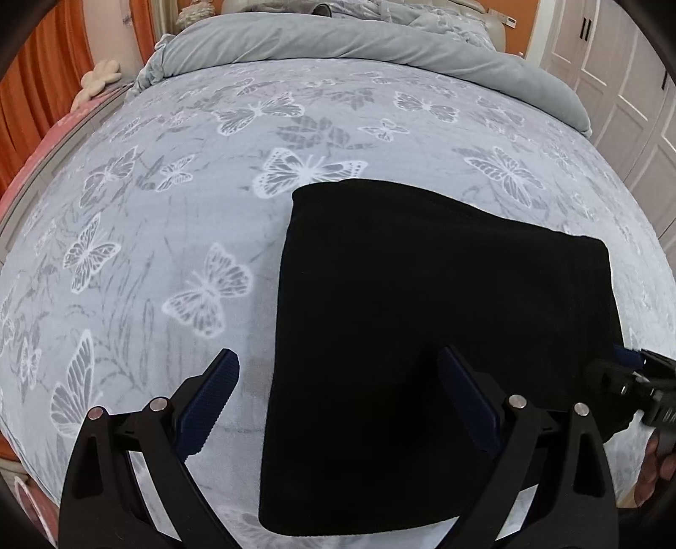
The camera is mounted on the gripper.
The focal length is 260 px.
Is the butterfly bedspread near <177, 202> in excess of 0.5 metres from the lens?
no
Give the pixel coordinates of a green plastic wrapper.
not in frame
